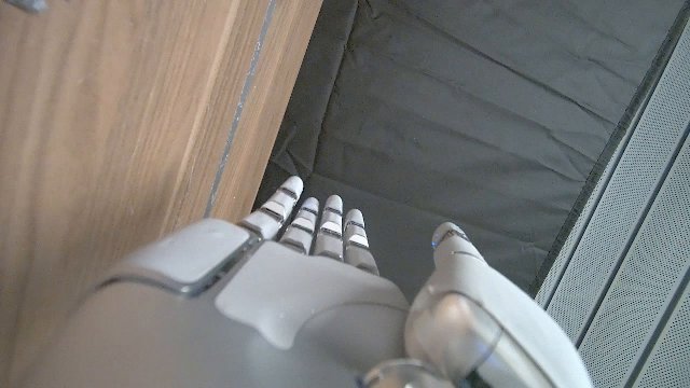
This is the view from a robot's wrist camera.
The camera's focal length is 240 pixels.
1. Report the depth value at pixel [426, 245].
67.2 cm
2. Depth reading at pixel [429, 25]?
55.2 cm
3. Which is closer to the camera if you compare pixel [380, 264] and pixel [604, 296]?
pixel [380, 264]
